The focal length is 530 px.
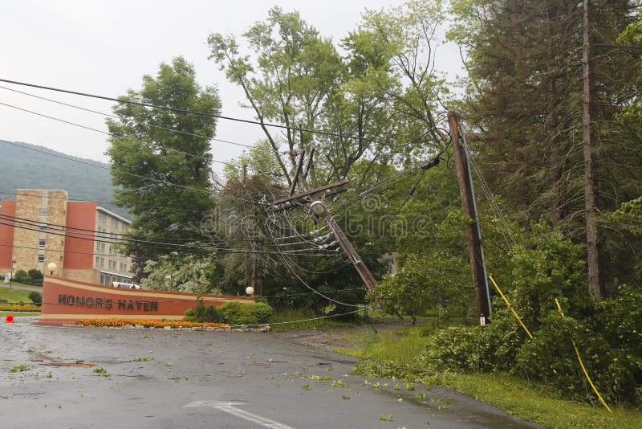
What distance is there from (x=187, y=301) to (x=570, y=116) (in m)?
21.4

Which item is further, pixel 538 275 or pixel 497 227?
pixel 497 227

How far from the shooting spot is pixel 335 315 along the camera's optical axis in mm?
30781

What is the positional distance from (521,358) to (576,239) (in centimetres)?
897

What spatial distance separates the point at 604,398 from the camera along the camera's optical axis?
10273 millimetres

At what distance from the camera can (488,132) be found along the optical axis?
77.1 ft

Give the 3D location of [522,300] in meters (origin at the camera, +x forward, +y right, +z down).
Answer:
(12.17, 4.60, 1.96)

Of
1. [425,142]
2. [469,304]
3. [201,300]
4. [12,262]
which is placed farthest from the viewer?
[12,262]

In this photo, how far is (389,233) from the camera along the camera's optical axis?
33.4 meters

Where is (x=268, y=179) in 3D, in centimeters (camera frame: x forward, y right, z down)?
(3306, -327, -217)

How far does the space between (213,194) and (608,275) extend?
27.7 metres

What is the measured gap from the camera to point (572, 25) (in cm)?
1955

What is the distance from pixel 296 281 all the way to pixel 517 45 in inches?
722

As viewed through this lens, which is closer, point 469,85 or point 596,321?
point 596,321

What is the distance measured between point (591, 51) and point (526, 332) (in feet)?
32.9

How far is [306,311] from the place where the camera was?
32.2m

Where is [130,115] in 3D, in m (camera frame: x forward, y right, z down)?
(40.34, -14.45, -7.52)

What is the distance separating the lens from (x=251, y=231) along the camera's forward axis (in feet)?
105

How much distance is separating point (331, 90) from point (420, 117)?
346 inches

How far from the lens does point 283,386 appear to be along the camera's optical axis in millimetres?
11039

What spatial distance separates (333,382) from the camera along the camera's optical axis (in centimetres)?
1187

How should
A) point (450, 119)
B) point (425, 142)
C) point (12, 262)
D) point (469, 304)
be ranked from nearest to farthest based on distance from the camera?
1. point (450, 119)
2. point (469, 304)
3. point (425, 142)
4. point (12, 262)
